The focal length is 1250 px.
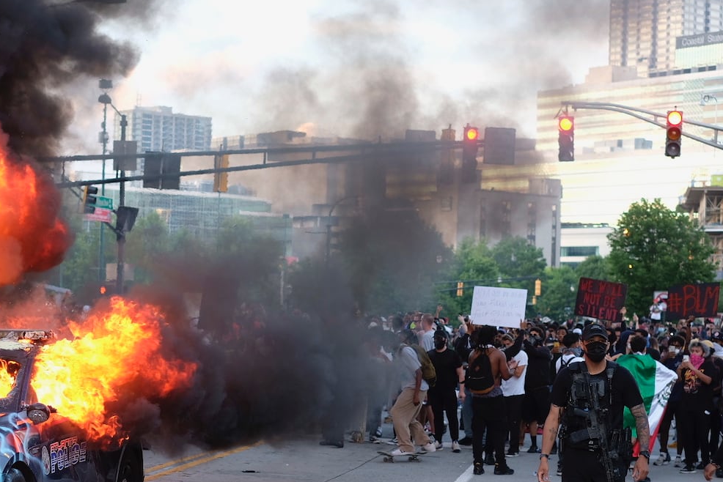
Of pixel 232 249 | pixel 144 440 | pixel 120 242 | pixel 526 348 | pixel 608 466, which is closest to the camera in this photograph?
pixel 608 466

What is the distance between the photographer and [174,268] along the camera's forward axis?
1396 centimetres

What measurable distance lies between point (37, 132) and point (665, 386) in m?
8.48

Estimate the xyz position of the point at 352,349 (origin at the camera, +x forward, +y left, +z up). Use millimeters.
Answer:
(15165, 112, -1315)

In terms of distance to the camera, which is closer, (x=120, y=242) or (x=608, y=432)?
(x=608, y=432)

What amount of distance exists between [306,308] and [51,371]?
235 inches

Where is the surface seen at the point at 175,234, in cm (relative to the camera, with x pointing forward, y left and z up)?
(1898, 284, 11)

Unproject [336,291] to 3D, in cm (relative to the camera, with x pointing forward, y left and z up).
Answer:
(1553, 31, -63)

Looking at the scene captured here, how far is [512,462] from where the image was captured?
55.4 feet

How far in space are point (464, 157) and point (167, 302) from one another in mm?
8402

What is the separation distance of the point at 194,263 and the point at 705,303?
108 feet

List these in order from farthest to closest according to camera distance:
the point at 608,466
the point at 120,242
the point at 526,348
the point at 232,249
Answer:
the point at 120,242
the point at 526,348
the point at 232,249
the point at 608,466

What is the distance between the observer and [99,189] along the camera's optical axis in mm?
33428

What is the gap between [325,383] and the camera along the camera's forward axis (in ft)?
46.7

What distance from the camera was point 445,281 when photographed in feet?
155

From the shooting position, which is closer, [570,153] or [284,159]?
[284,159]

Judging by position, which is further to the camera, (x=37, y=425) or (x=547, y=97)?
(x=547, y=97)

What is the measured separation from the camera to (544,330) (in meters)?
30.2

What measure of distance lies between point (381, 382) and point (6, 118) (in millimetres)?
5917

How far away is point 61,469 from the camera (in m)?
8.95

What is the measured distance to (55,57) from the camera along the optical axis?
45.3 feet

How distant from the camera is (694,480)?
15.6 meters

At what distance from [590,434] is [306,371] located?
6044 mm
